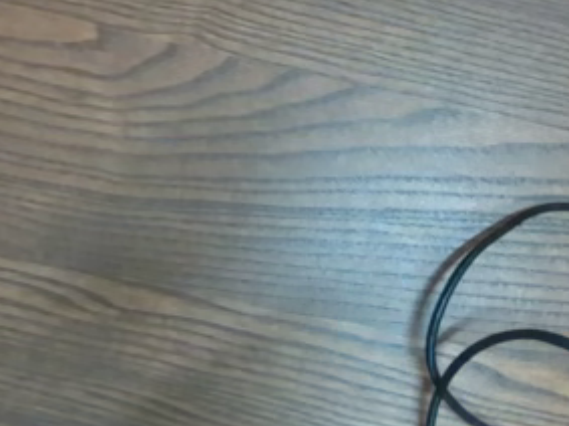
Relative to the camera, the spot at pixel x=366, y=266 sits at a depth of 0.326 metres.
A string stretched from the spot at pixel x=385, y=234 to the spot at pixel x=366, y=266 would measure 0.019 metres.
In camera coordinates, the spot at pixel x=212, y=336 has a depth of 0.320 metres.
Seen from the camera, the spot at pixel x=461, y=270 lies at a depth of 0.327 metres.
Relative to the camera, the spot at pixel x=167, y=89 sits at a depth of 0.330 metres.
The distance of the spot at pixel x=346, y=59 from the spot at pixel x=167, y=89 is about 0.091 metres.
